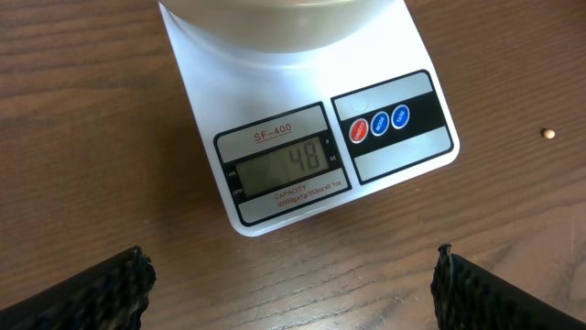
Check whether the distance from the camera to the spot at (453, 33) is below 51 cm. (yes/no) Yes
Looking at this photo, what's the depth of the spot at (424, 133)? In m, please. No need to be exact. Maybe 0.18 m.
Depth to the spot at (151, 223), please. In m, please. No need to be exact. 0.18 m.
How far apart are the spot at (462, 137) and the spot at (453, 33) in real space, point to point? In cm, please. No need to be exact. approx 8 cm
